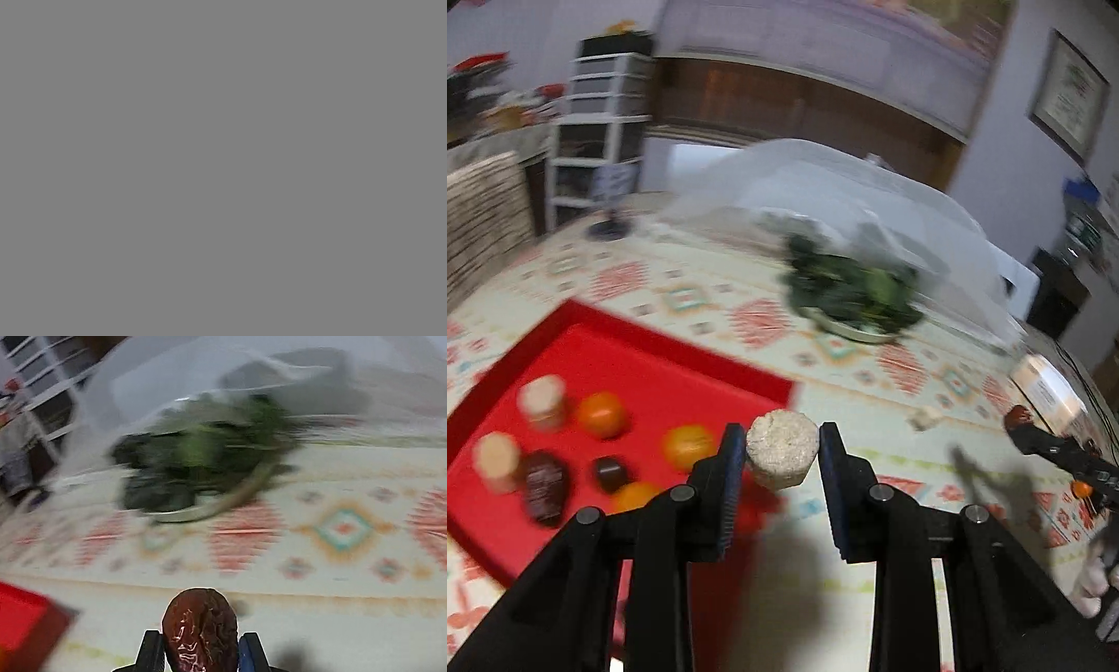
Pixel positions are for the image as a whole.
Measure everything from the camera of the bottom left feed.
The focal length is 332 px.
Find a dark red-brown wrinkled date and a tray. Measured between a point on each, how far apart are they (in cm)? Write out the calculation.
Dark red-brown wrinkled date: at (201, 649), depth ≈ 10.9 cm
Tray: at (7, 608), depth ≈ 36.4 cm
Difference across the image ≈ 24.2 cm
Depth difference = 36.4 - 10.9 = 25.5 cm
Straight-line distance = sqrt(difference across the image^2 + depth difference^2) = sqrt(24.2^2 + 25.5^2) = 35.2 cm
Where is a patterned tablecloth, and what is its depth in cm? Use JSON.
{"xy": [364, 527], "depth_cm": 24.5}
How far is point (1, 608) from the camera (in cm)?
37.0
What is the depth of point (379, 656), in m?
0.170
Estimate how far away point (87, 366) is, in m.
1.370
